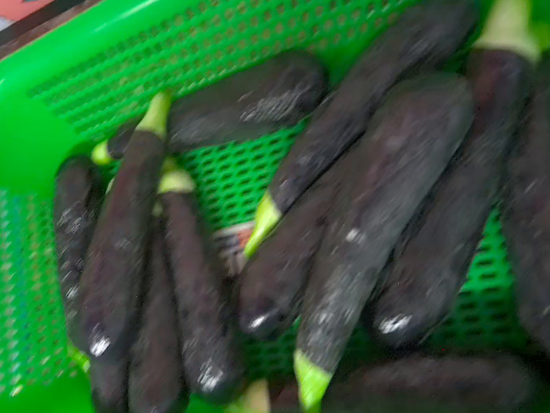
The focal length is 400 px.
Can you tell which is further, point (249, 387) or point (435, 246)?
point (249, 387)

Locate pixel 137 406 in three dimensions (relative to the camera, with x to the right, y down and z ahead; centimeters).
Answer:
(-8.4, 11.6, 22.5)

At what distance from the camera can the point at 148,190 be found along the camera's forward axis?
24.4 centimetres

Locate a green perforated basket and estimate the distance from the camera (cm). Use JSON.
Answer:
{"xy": [13, 119], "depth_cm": 23.8}

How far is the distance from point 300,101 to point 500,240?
0.124 m

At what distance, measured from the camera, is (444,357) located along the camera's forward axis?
0.217 m

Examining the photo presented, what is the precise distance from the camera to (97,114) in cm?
26.8

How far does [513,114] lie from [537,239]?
0.054m

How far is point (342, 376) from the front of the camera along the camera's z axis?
22.5 cm

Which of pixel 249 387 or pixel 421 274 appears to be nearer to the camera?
pixel 421 274

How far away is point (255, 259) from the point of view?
236 mm

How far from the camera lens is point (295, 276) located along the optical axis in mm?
227

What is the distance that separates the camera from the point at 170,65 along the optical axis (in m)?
0.246

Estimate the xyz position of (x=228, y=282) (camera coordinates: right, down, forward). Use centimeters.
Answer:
(-3.1, 4.6, 25.4)

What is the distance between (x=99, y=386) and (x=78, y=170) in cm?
14.4

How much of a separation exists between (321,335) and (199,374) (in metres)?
0.076

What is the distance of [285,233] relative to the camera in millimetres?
237

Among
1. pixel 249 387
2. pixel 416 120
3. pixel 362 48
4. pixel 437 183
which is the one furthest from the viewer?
pixel 362 48
